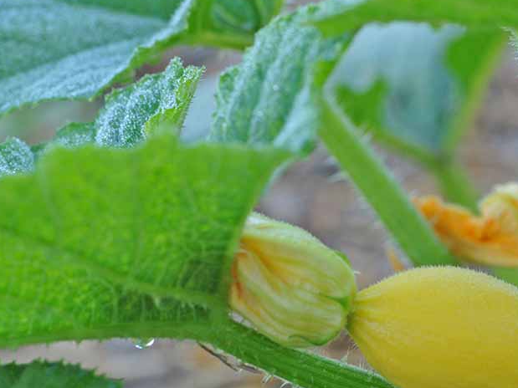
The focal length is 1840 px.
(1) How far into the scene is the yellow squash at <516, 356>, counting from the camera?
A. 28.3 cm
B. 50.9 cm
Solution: B. 50.9 cm
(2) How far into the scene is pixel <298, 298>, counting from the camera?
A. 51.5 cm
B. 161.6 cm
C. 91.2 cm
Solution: A. 51.5 cm
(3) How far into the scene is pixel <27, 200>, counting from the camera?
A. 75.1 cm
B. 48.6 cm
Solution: B. 48.6 cm
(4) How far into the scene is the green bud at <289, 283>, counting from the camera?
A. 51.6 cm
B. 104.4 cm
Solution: A. 51.6 cm
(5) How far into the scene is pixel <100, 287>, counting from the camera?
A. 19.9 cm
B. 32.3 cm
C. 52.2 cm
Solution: C. 52.2 cm
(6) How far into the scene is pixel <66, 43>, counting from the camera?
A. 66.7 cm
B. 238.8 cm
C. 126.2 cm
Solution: A. 66.7 cm
